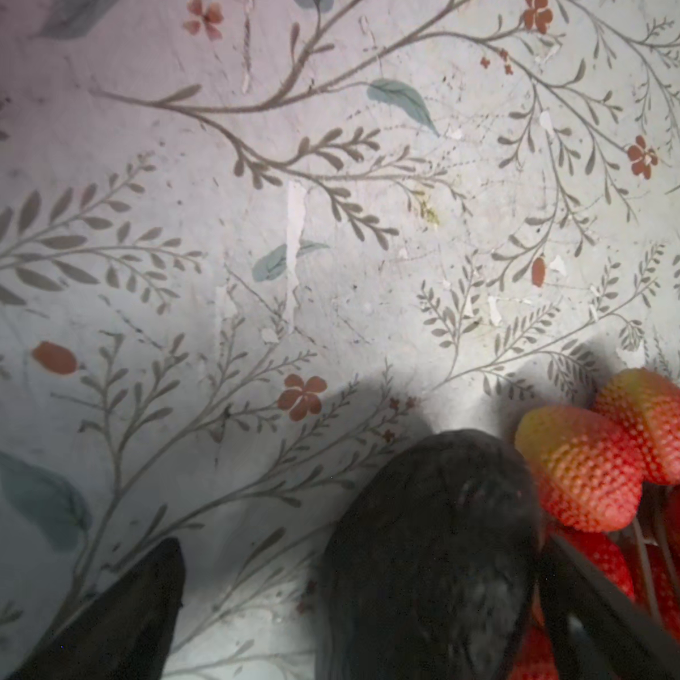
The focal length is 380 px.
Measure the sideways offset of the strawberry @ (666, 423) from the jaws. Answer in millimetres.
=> right by 104 millimetres
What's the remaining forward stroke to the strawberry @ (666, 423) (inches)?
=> 1.6 inches
